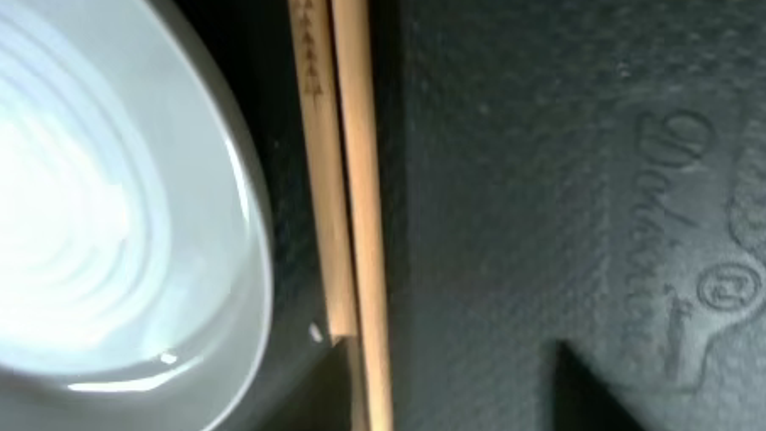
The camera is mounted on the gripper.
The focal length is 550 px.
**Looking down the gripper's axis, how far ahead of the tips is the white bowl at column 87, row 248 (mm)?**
Roughly 63 millimeters.

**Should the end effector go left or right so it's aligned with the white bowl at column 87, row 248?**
Left.

